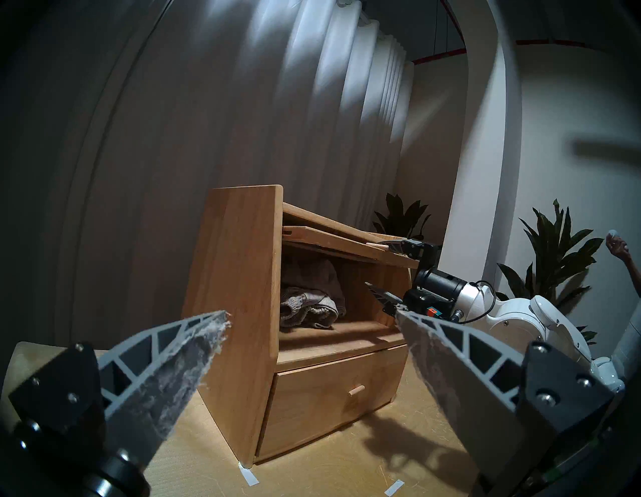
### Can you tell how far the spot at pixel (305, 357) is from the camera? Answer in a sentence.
The camera is separated from the spot at pixel (305, 357) by 0.324 m.

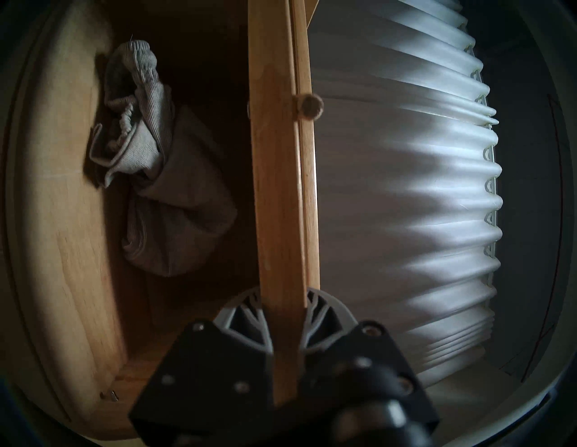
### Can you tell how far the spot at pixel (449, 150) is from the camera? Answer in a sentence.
The camera is separated from the spot at pixel (449, 150) by 1.230 m.

